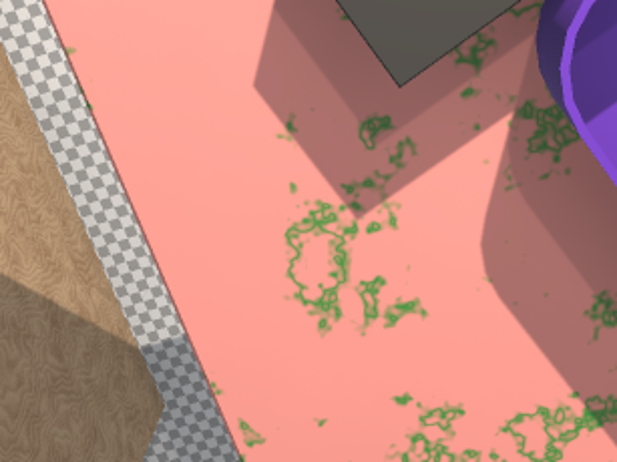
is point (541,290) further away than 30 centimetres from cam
yep
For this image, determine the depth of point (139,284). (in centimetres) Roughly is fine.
Depth: 135 centimetres.
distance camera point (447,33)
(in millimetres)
That's 344 millimetres.
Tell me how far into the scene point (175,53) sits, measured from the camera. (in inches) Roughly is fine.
16 inches from the camera.
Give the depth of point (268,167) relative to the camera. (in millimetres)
Roughly 410 millimetres.
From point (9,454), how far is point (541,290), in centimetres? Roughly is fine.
Close to 69 centimetres.
